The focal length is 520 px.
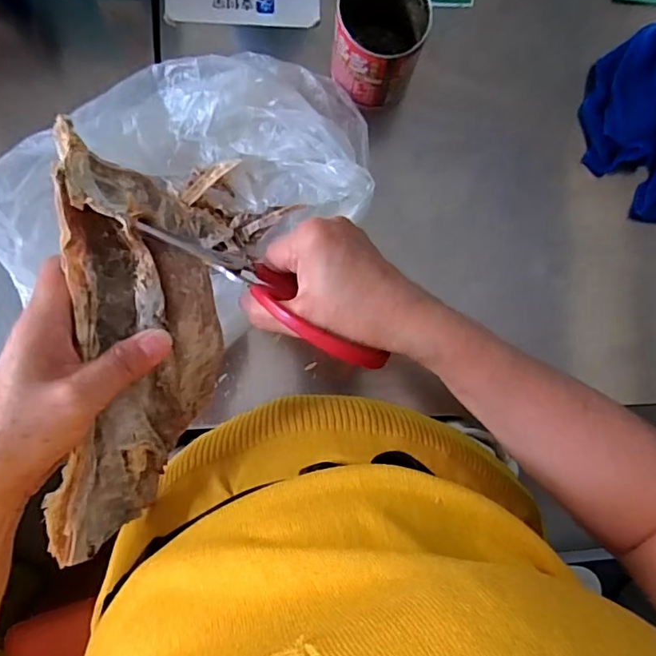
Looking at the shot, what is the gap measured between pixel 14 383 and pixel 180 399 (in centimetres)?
8.7

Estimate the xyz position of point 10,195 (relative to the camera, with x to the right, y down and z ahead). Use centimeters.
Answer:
(-20.4, -8.5, 35.6)

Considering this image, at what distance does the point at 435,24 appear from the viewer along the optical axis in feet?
1.45

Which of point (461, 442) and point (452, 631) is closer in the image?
point (452, 631)

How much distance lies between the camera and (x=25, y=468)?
252 millimetres

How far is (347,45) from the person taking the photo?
368 mm

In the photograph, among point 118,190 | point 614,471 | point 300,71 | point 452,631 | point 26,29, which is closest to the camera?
point 452,631

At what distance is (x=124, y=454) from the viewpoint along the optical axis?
29.0cm

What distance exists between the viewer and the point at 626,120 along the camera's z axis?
0.43 m

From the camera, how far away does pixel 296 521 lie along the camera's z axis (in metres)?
0.24

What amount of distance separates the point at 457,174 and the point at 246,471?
0.952ft

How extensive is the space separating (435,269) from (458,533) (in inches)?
8.95

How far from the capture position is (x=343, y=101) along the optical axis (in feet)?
1.35

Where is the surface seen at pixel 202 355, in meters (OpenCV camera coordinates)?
(-0.075, 0.018, 0.319)

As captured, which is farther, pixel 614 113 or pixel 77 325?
pixel 614 113

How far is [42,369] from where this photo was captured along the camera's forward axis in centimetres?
25.6

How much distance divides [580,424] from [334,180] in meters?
0.23

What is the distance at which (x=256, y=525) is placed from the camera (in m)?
0.24

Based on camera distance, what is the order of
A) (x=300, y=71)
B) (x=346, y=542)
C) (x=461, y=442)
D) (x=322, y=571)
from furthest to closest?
(x=300, y=71) > (x=461, y=442) > (x=346, y=542) > (x=322, y=571)

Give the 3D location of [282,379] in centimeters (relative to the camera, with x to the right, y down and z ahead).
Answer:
(-4.7, 5.5, 54.2)

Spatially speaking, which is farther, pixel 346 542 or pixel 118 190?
pixel 118 190

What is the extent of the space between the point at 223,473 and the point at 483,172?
1.028ft

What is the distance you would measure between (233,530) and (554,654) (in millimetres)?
156
